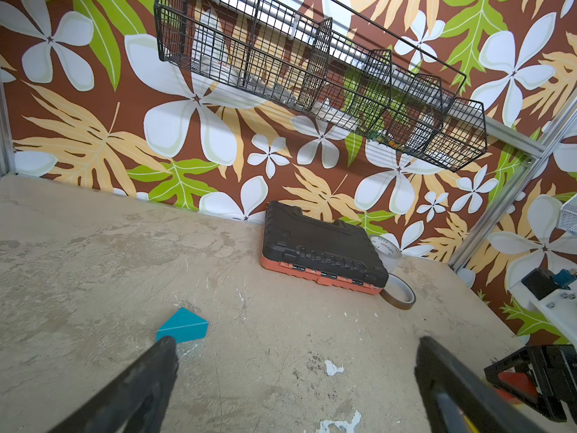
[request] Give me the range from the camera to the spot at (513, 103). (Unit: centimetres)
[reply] 58.1 centimetres.
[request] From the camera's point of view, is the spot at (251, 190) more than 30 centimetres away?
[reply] Yep.
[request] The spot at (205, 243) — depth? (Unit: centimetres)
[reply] 48.0 centimetres.
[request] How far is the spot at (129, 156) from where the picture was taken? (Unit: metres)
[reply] 0.520 metres.
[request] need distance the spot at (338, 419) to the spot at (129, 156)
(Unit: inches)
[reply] 22.5 inches.
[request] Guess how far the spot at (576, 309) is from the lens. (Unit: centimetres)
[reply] 26.9 centimetres.
